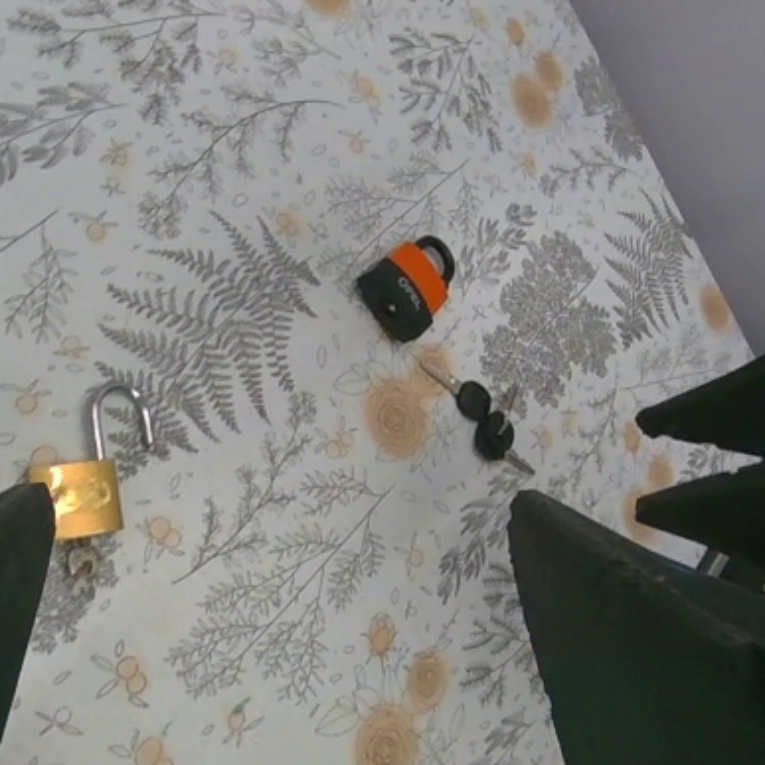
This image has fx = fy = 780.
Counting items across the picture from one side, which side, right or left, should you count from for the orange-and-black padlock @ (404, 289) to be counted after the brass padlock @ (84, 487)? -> Left.
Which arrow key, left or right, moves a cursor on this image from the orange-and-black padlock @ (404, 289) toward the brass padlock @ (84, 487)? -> Left.
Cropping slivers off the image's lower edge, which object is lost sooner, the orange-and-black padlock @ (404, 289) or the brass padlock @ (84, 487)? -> The brass padlock.
